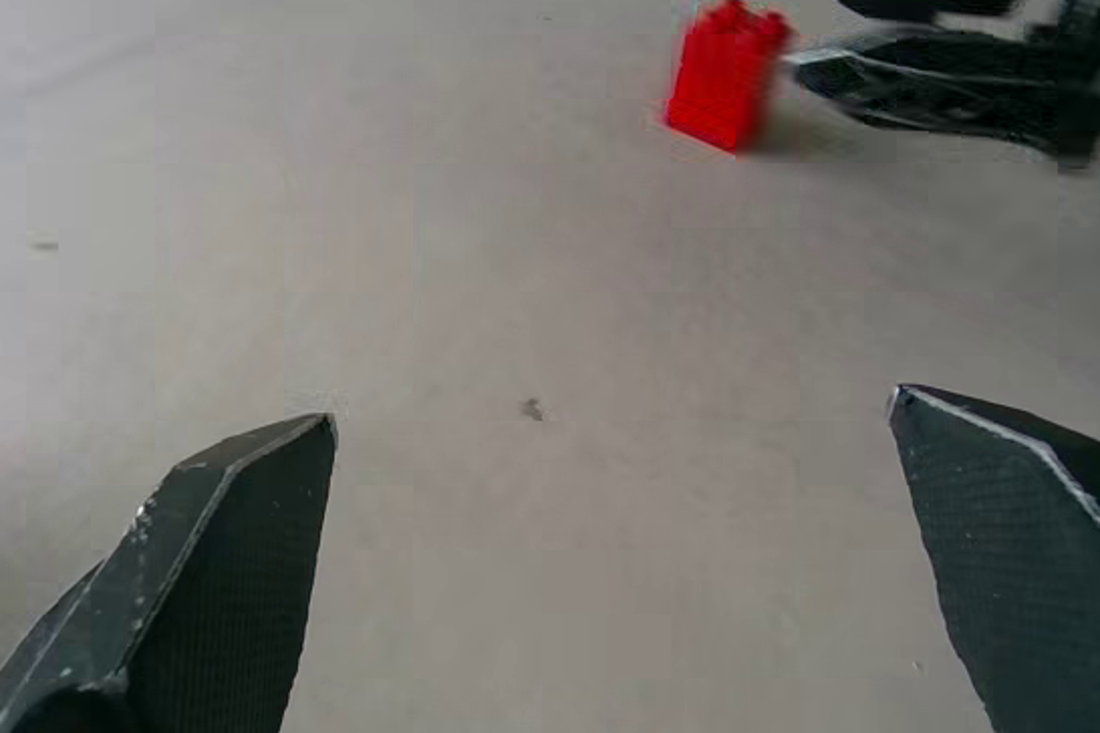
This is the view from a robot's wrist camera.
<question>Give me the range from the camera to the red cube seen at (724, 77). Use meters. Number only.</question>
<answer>0.271</answer>
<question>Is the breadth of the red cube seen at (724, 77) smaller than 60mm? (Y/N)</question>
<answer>Y</answer>
